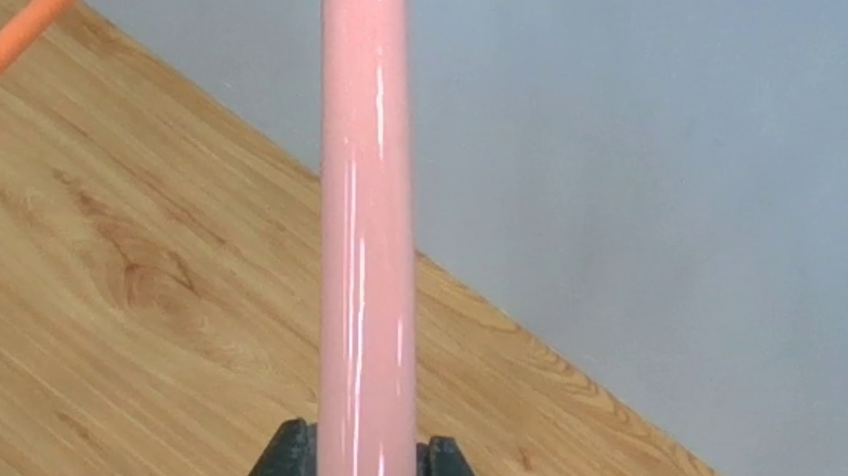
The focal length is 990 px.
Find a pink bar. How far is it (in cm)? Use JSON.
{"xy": [368, 417], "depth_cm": 11.5}
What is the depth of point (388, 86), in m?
0.128
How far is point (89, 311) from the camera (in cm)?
61.8
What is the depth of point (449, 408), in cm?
66.0
